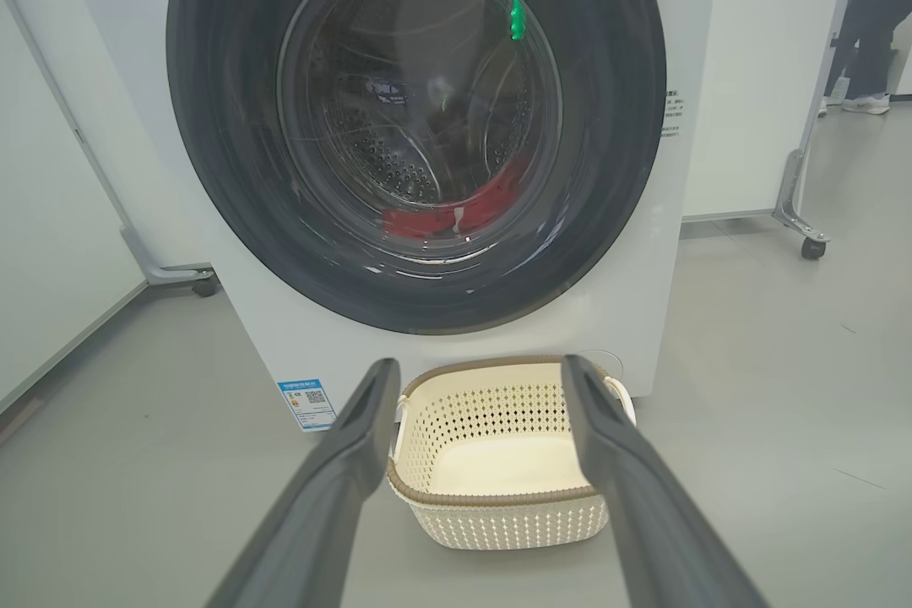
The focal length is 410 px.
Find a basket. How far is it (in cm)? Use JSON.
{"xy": [516, 528], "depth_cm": 41.2}
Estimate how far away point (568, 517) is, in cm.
40.9
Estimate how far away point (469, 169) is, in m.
0.48
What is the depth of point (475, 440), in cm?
60.9
